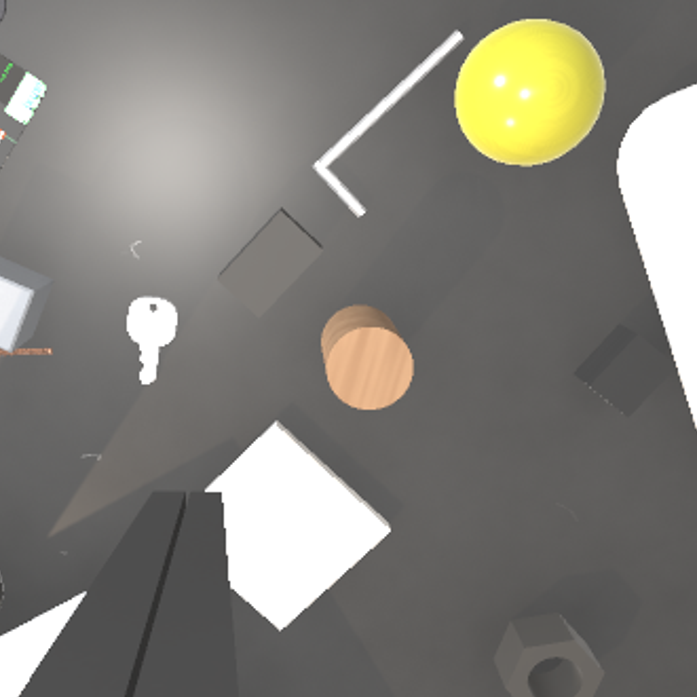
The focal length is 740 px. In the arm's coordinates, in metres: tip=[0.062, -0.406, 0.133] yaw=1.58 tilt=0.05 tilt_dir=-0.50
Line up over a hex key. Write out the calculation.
Hex key: pixel (374, 117)
Where the gripper would land: (246, 286)
Gap right in the image ≈ 0.051 m
Gap up in the image ≈ 0.068 m
Image right, in the arm's axes = (cos(yaw), sin(yaw)) = (cos(1.58), sin(1.58)) = (-0.009, 1.000)
Image up, in the arm's axes = (-sin(yaw), cos(yaw)) = (-1.000, -0.009)
Move = gap right * image right + gap up * image up = 0.051 * (-0.009, 1.000) + 0.068 * (-1.000, -0.009) = (-0.068, 0.050) m
Target = tip + move = (0.062, -0.406) + (-0.068, 0.050) = (-0.006, -0.356) m
Length of the move = sqrt((-0.068)^2 + 0.050^2) = 0.084 m
Lined up already (within 0.02 m)? 0.084 >= 0.02, so no
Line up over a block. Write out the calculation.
Block: pixel (269, 262)
Where the gripper would land: (246, 286)
Gap right in the image ≈ 0.009 m
Gap up in the image ≈ 0.010 m
Image right, in the arm's axes = (cos(yaw), sin(yaw)) = (cos(1.58), sin(1.58)) = (-0.009, 1.000)
Image up, in the arm's axes = (-sin(yaw), cos(yaw)) = (-1.000, -0.009)
Move = gap right * image right + gap up * image up = 0.009 * (-0.009, 1.000) + 0.010 * (-1.000, -0.009) = (-0.010, 0.009) m
Target = tip + move = (0.062, -0.406) + (-0.010, 0.009) = (0.052, -0.397) m
Length of the move = sqrt((-0.010)^2 + 0.009^2) = 0.013 m
Lined up already (within 0.02 m)? 0.013 < 0.02, so yes
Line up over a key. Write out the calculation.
Key: pixel (151, 330)
Where the gripper would land: (246, 286)
Gap right in the image ≈ -0.042 m
Gap up in the image ≈ -0.024 m
Image right, in the arm's axes = (cos(yaw), sin(yaw)) = (cos(1.58), sin(1.58)) = (-0.009, 1.000)
Image up, in the arm's axes = (-sin(yaw), cos(yaw)) = (-1.000, -0.009)
Move = gap right * image right + gap up * image up = -0.042 * (-0.009, 1.000) + (-0.024) * (-1.000, -0.009) = (0.024, -0.042) m
Target = tip + move = (0.062, -0.406) + (0.024, -0.042) = (0.086, -0.448) m
Length of the move = sqrt(0.024^2 + (-0.042)^2) = 0.048 m
Lined up already (within 0.02 m)? 0.048 >= 0.02, so no
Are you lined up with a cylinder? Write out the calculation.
Cylinder: pixel (366, 358)
Where the gripper would land: (246, 286)
Gap right in the image ≈ 0.047 m
Gap up in the image ≈ -0.023 m
Image right, in the arm's axes = (cos(yaw), sin(yaw)) = (cos(1.58), sin(1.58)) = (-0.009, 1.000)
Image up, in the arm's axes = (-sin(yaw), cos(yaw)) = (-1.000, -0.009)
Move = gap right * image right + gap up * image up = 0.047 * (-0.009, 1.000) + (-0.023) * (-1.000, -0.009) = (0.023, 0.047) m
Target = tip + move = (0.062, -0.406) + (0.023, 0.047) = (0.085, -0.359) m
Length of the move = sqrt(0.023^2 + 0.047^2) = 0.052 m
Lined up (within 0.02 m)? 0.052 >= 0.02, so no
